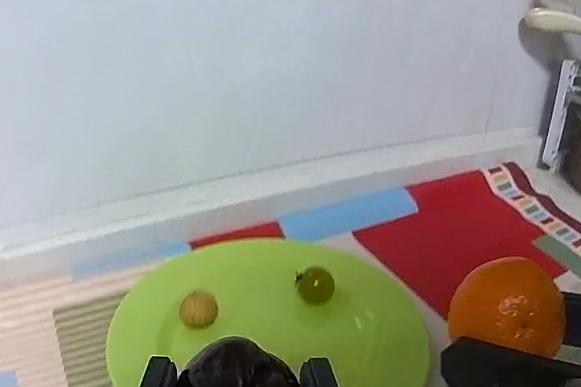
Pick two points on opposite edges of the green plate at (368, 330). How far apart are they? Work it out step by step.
Physical size ≈ 22.1 cm
Opposite edges: (116, 313), (429, 345)
Size in pixels = √((429 − 116)² + (345 − 313)²) = 315 px
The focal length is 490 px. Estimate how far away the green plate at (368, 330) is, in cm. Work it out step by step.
Distance from the camera = focal length × physical size / size in pixels = 490 × 22.1 / 315 = 34.4 cm
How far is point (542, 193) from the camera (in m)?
0.52
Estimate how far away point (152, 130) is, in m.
0.38
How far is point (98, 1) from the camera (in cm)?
30.6
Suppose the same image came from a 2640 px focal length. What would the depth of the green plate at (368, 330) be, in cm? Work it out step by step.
Distance from the camera = focal length × physical size / size in pixels = 2640 × 22.1 / 315 = 185.2 cm
